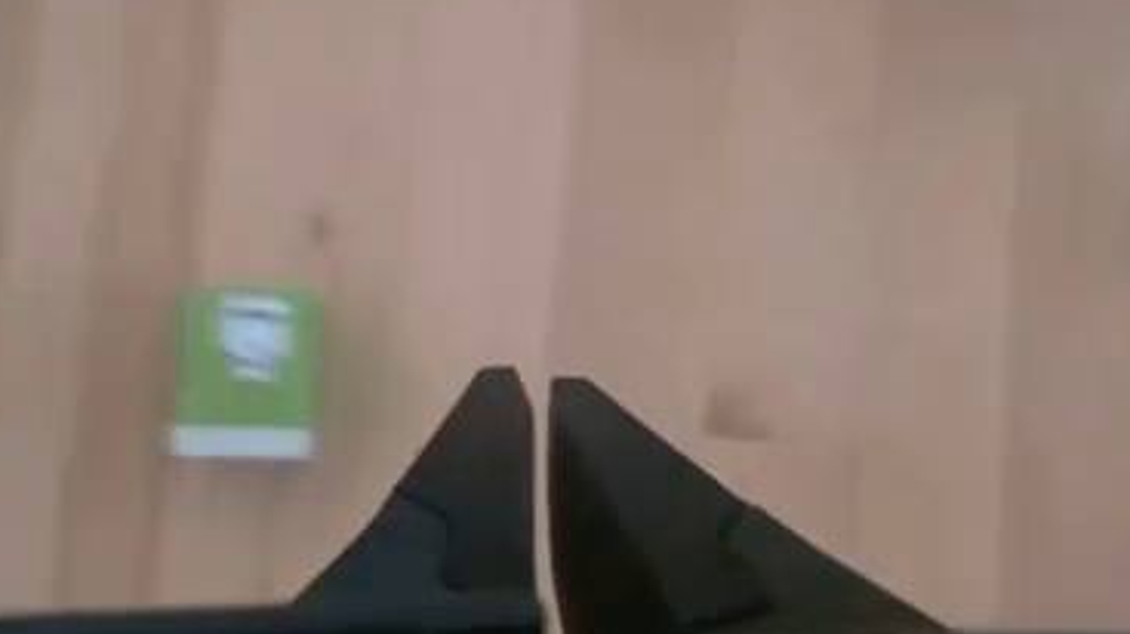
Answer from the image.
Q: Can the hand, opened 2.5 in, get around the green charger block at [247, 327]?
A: yes
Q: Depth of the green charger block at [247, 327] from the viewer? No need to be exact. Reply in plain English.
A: I'd say 9 in.
